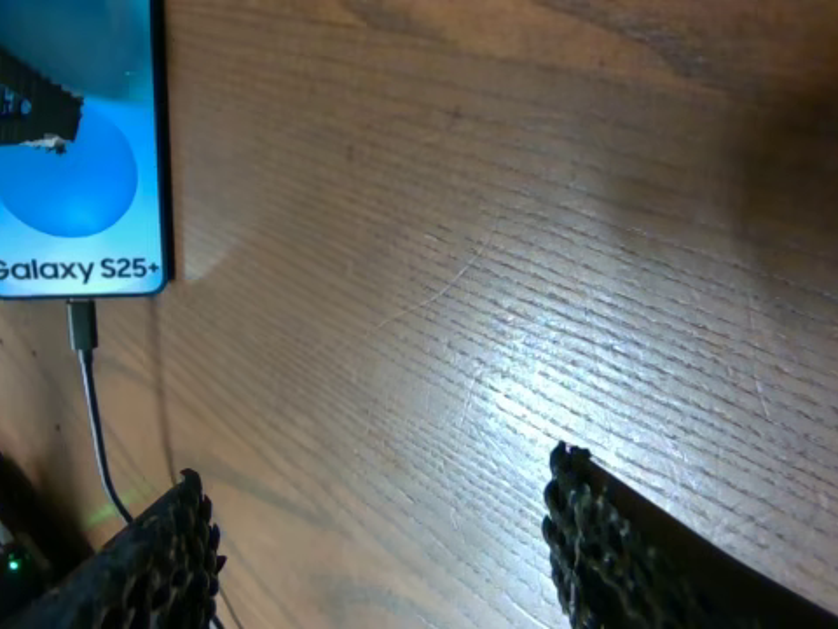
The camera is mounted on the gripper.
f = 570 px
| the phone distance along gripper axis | 15.4 cm. |
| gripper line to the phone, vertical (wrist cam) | 1.2 cm up. |
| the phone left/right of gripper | Left. |
